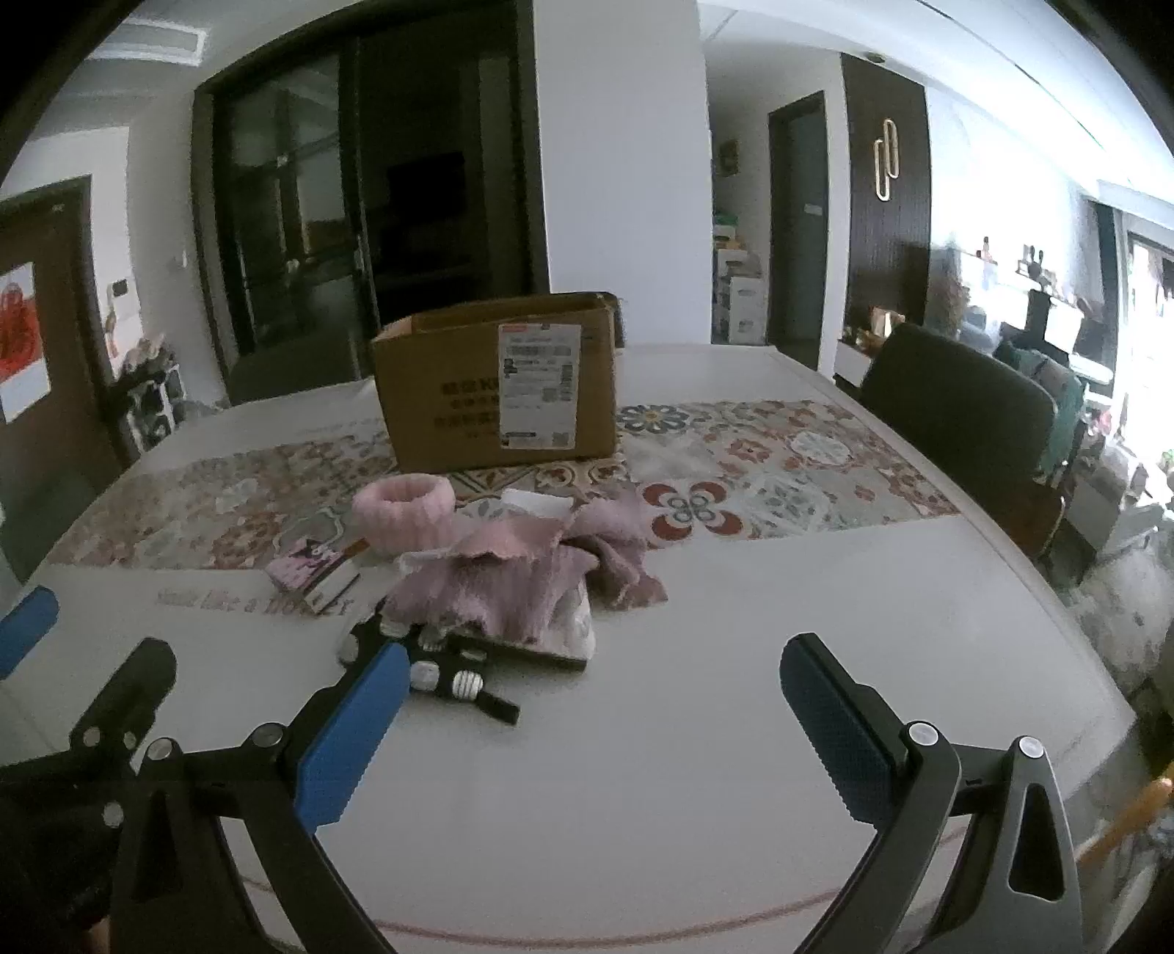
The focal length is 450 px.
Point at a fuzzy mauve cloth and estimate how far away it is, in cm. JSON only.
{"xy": [503, 581], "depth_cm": 25.6}
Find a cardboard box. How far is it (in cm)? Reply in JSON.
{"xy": [499, 382], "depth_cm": 40.7}
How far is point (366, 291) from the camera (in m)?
1.511
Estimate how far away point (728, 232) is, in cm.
342.0
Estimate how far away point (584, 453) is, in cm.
46.0
